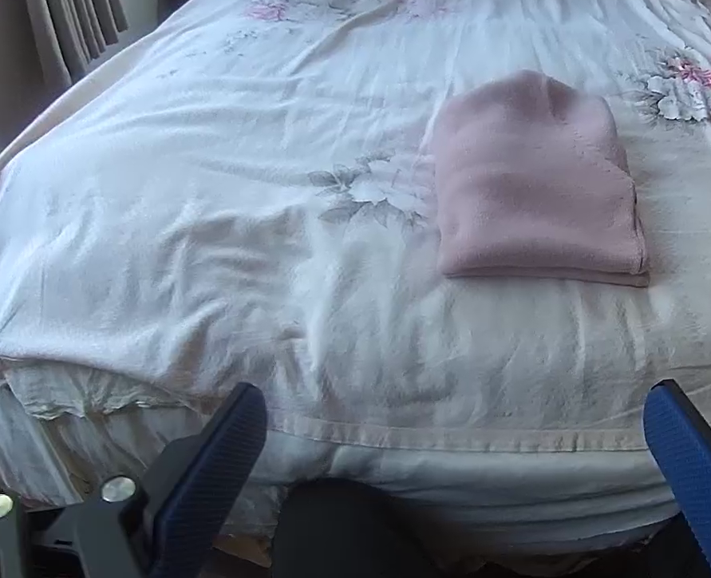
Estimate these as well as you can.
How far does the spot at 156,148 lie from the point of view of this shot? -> It's roughly 22.5 inches from the lens.
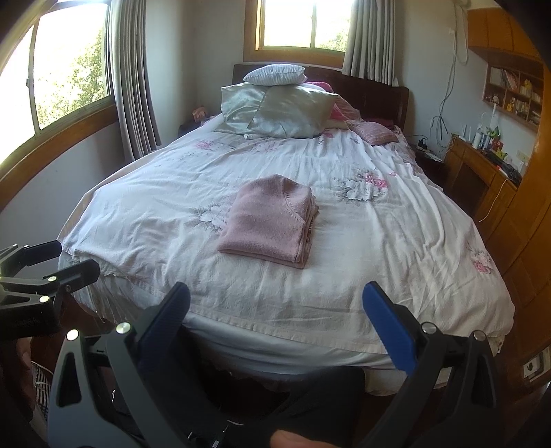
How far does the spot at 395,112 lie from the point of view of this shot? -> It's roughly 64.5 inches from the lens.
